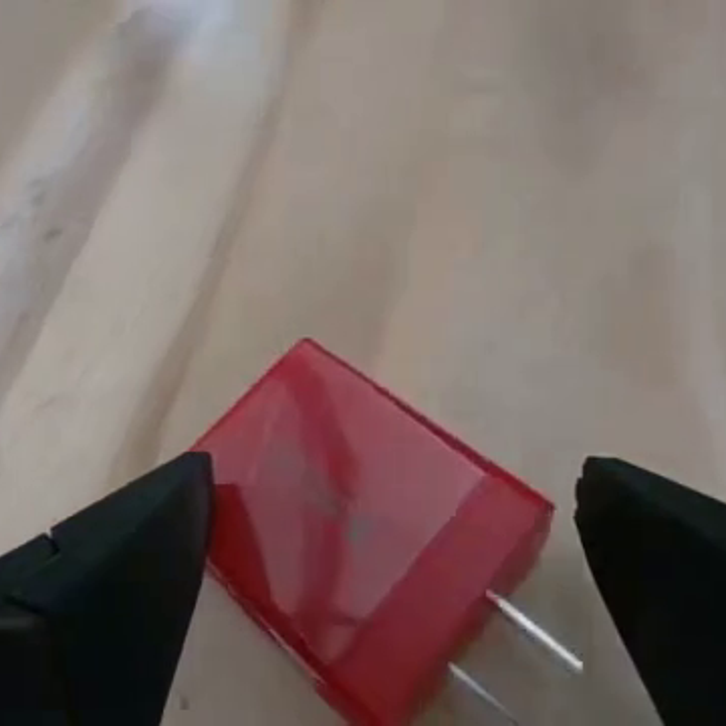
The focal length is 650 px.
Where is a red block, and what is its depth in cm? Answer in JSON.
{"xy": [376, 525], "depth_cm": 9.9}
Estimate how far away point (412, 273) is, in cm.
13.9
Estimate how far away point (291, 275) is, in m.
0.143
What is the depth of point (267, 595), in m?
0.096
